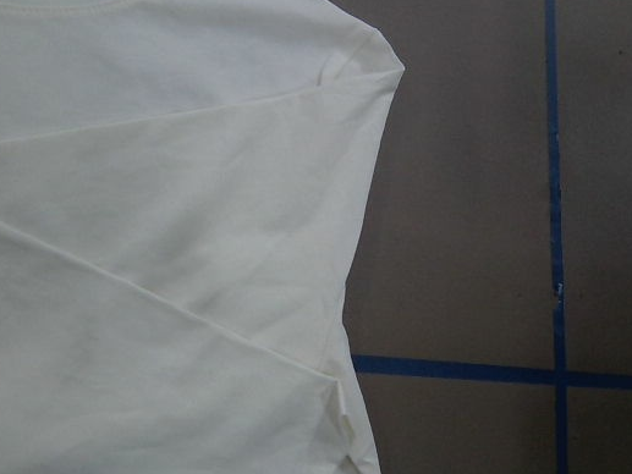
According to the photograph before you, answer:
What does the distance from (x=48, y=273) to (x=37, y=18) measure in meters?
0.126

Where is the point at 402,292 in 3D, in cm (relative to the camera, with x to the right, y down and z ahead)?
(5.1, 3.3, 33.3)

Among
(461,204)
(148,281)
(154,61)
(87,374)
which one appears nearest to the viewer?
(87,374)

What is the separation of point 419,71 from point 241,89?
0.409 feet

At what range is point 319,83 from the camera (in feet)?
1.114

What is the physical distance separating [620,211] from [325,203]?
9.59 inches

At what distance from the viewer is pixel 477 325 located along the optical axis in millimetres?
349

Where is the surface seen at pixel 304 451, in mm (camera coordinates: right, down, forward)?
(-6, 109, 286)

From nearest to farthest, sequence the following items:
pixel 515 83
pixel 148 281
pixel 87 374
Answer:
pixel 87 374, pixel 148 281, pixel 515 83

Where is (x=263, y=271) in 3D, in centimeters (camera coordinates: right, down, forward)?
(-2.8, 1.8, 29.9)

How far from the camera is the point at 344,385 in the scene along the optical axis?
296 millimetres

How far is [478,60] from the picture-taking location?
396mm

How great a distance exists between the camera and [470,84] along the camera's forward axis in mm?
388

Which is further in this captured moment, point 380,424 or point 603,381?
point 603,381

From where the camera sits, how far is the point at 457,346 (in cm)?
34.0

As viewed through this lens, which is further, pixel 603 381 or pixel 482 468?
pixel 603 381

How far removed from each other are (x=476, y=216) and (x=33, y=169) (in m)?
0.255

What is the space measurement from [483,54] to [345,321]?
0.219m

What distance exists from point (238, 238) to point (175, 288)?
0.042 m

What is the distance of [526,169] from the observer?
0.392 metres

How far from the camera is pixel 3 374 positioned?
0.803ft

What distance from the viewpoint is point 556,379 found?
364 millimetres

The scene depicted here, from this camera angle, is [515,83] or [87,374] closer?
[87,374]
